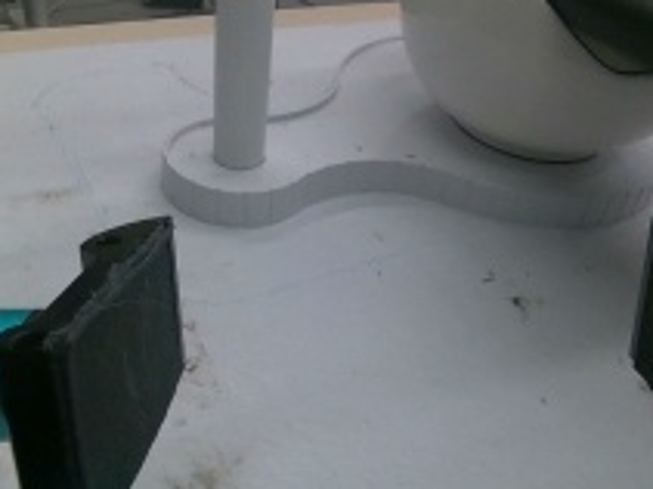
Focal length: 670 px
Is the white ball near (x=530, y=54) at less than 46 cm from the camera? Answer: yes
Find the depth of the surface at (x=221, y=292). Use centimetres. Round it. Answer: approximately 23 cm
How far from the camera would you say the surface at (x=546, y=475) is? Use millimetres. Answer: approximately 185 mm
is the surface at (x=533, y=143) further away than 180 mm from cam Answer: yes
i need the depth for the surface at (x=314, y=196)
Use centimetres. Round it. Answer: approximately 27 cm
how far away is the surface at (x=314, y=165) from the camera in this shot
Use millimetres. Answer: approximately 270 mm
